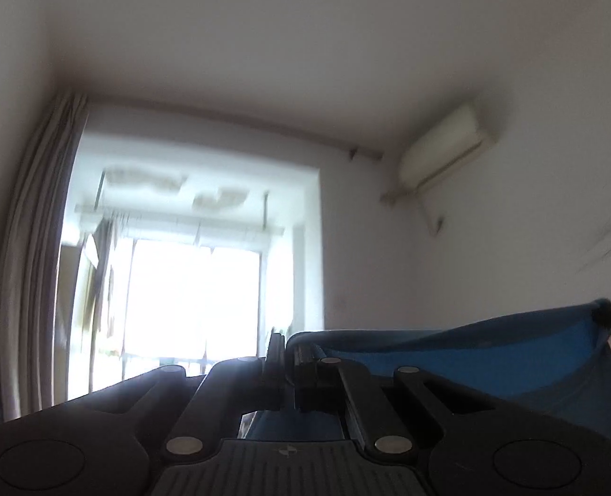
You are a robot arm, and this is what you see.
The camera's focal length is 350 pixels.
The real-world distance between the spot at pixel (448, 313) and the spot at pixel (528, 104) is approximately 1.4 m.
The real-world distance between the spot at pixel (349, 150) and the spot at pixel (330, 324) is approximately 1.3 m.
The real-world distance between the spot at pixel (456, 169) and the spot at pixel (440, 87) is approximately 0.6 m.
